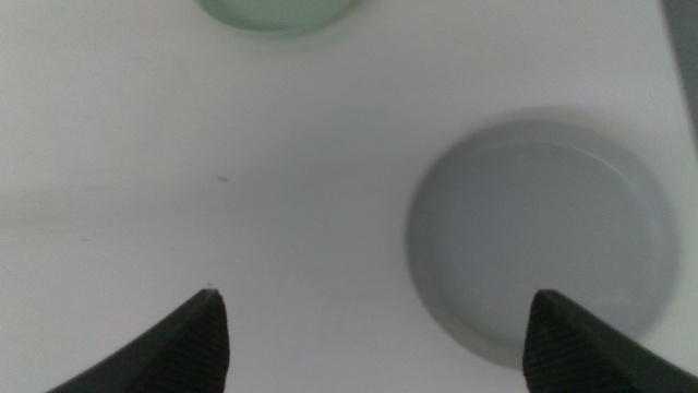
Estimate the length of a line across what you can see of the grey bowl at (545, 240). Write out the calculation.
Physical size ≈ 19.5 cm
Edges: (409, 271), (671, 206)
Apparent size = √((671 - 409)² + (271 - 206)²) = 270 px
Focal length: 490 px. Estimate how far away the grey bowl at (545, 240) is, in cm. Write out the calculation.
Distance = focal length × physical size / apparent size = 490 × 19.5 / 270 = 35.4 cm
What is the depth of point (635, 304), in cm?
34.4
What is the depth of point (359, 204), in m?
0.388
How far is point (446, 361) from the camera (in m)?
0.350
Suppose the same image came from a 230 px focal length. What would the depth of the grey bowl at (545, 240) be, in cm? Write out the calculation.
Distance = focal length × physical size / apparent size = 230 × 19.5 / 270 = 16.6 cm
